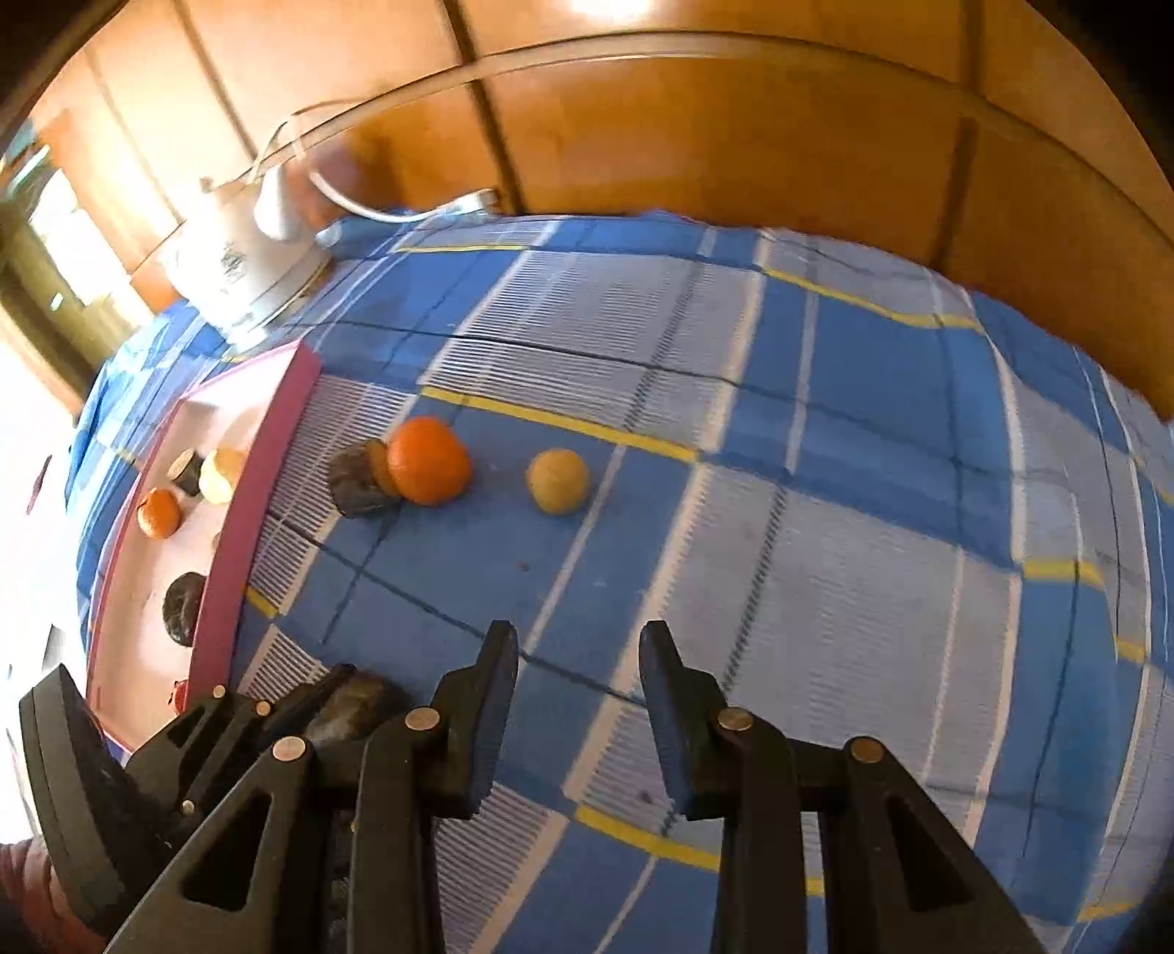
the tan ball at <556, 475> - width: 3 centimetres.
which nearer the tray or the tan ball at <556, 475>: The tan ball.
